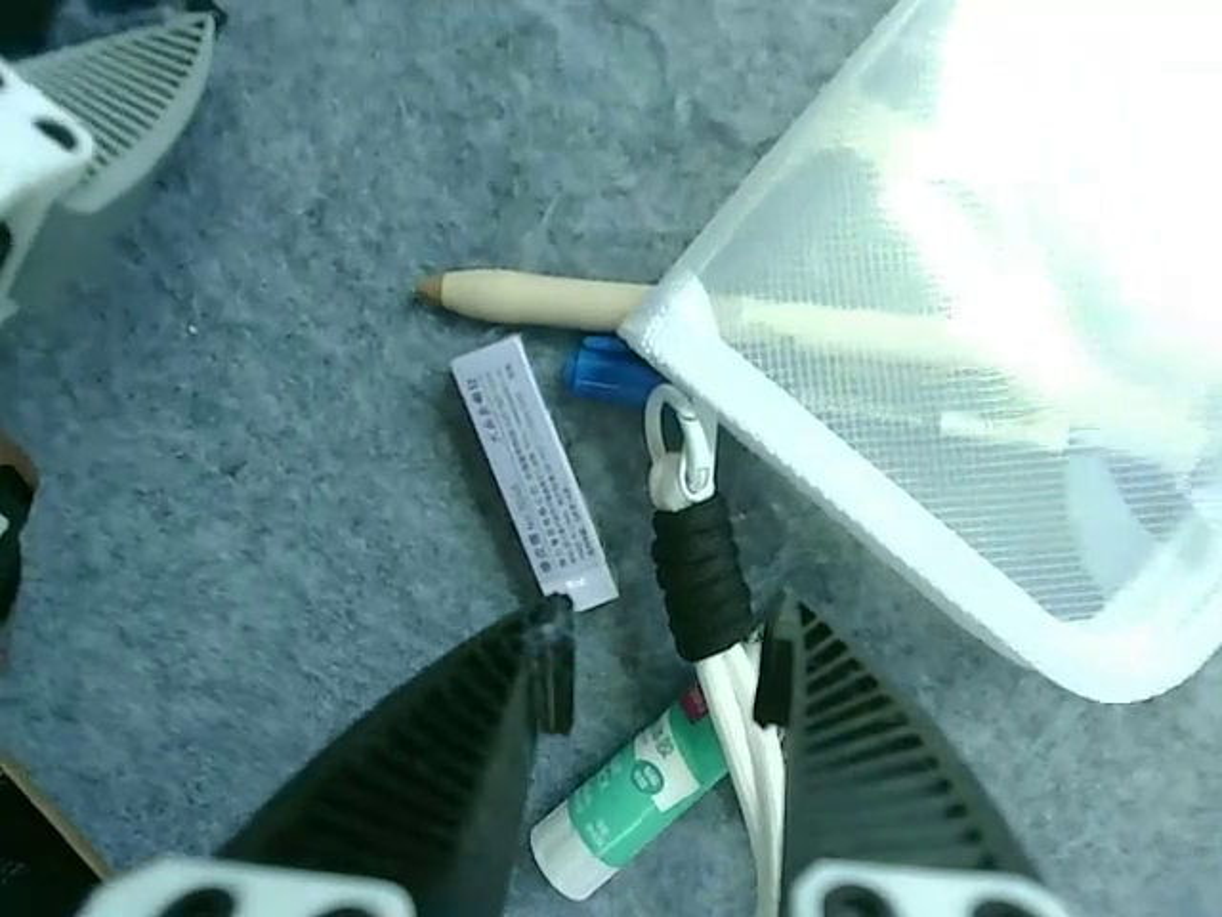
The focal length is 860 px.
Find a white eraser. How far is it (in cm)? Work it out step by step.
Location: (537, 476)
Opposite edges: (483, 348), (586, 608)
Apparent size = sqrt((586 - 483)^2 + (608 - 348)^2) = 280 px
True size ≈ 5.9 cm
Distance from the camera = focal length * true size / apparent size = 860 * 5.9 / 280 = 18.1 cm
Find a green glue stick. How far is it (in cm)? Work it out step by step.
Location: (631, 791)
Opposite edges: (604, 764), (661, 830)
Apparent size = sqrt((661 - 604)^2 + (830 - 764)^2) = 87 px
True size ≈ 1.9 cm
Distance from the camera = focal length * true size / apparent size = 860 * 1.9 / 87 = 18.8 cm
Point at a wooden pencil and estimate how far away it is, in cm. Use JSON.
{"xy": [545, 295], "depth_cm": 17.9}
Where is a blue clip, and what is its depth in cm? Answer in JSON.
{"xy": [608, 369], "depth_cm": 18.1}
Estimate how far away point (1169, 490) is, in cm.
19.9
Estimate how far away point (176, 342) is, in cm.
18.5
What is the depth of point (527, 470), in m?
0.179
